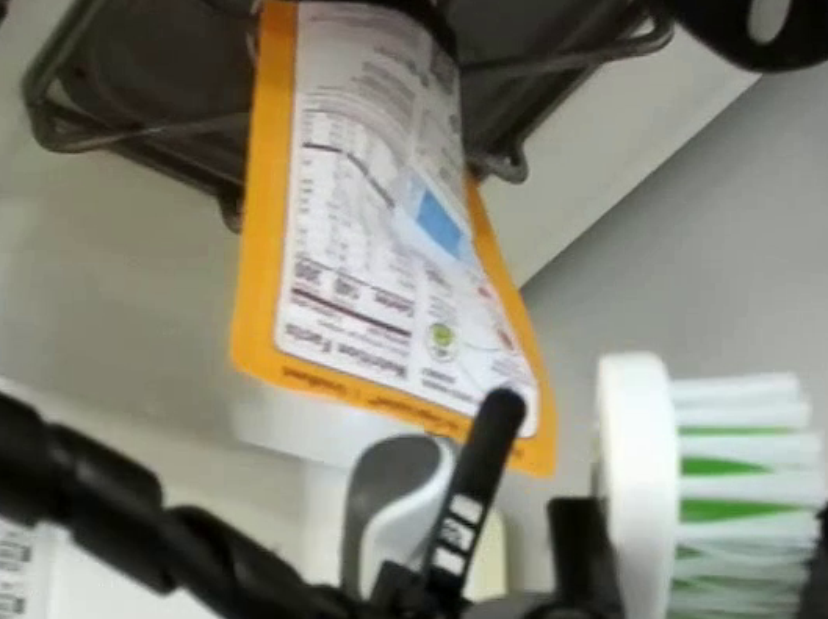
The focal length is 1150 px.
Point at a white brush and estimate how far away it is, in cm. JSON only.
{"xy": [714, 491], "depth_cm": 15.1}
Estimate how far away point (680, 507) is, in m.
0.150
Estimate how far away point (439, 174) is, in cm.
45.7
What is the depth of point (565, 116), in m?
0.587
